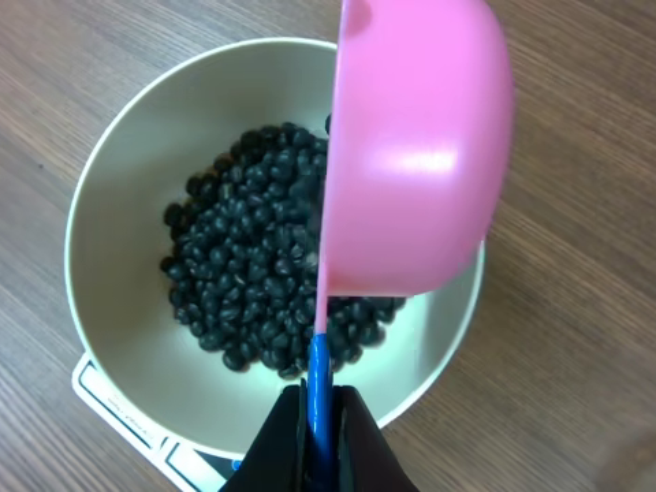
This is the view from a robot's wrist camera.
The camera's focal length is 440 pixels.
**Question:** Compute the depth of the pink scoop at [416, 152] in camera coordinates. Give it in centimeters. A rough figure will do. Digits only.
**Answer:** 9

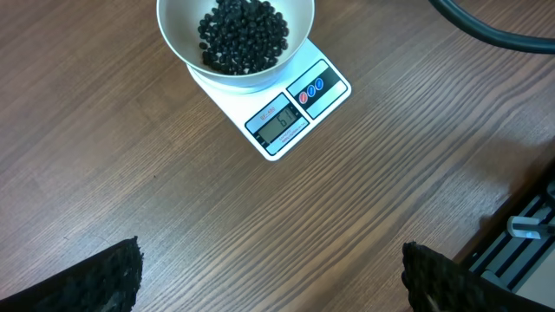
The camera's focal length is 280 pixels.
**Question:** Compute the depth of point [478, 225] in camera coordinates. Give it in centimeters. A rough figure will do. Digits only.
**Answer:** 37

